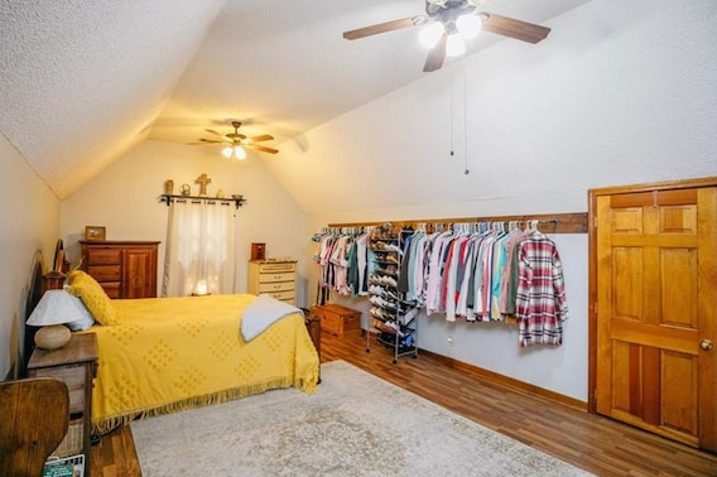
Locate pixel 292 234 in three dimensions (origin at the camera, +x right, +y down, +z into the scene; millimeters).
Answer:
(-1268, -87, 7077)

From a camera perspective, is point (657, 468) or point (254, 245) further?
point (254, 245)

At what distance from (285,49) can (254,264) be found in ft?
13.4

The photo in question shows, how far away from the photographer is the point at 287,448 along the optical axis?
2.56 meters

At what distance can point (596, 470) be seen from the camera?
97.5 inches

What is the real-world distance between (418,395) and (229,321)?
1.85 meters

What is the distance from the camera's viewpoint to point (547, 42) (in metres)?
2.65

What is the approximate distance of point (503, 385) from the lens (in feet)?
12.7

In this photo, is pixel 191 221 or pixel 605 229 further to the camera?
pixel 191 221

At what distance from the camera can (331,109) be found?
4.16m

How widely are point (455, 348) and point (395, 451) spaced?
6.62 feet

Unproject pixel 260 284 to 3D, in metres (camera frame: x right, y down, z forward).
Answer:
(-1.61, 0.75, 6.08)

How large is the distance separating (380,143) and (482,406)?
2.91 meters

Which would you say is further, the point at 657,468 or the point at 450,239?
the point at 450,239

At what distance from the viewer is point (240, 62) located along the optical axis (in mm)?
2999

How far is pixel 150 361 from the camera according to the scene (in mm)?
2860

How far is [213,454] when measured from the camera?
2465 millimetres

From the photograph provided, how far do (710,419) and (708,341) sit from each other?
54 centimetres

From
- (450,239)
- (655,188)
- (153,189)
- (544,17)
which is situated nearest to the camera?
(544,17)

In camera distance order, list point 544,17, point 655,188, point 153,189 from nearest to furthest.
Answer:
1. point 544,17
2. point 655,188
3. point 153,189

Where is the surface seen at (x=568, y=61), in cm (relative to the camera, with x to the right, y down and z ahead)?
(147, -124, 265)

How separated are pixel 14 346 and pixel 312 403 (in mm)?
2146

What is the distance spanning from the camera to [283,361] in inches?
137
